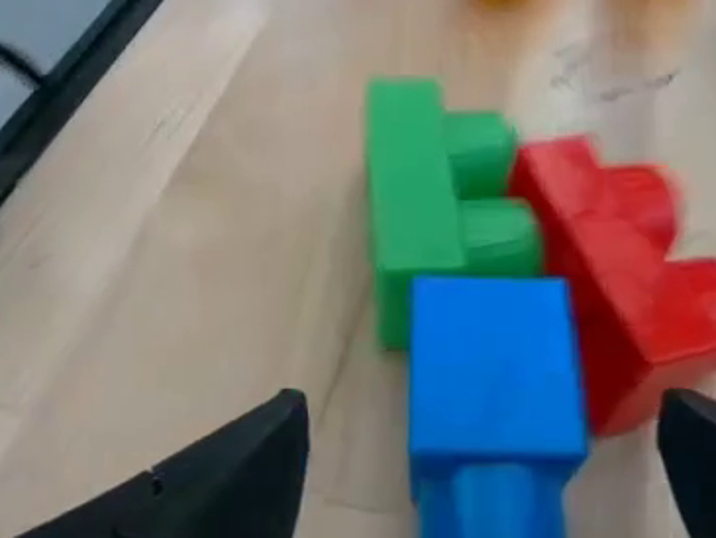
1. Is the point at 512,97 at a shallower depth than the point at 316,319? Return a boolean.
False
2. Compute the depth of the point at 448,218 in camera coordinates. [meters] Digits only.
0.137
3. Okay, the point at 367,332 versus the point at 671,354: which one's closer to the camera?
point at 671,354
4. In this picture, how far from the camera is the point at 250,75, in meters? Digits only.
0.225
